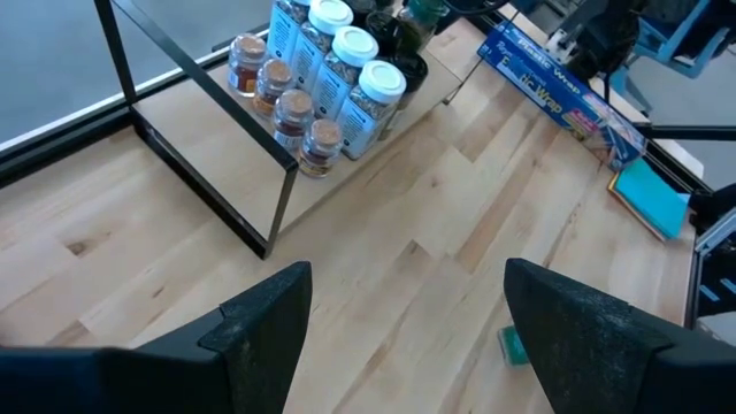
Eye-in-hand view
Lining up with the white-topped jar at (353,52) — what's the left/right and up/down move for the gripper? 2.8 cm to the left; 7.6 cm up
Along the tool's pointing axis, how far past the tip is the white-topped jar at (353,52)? 29.4 cm
